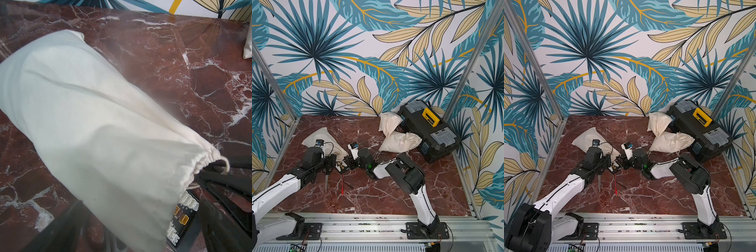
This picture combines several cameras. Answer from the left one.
Operator: How far off is the small circuit board at pixel (181, 215) from the fingertips in each gripper direction? Round it.
Robot: right: 5 cm, down: 10 cm, forward: 6 cm
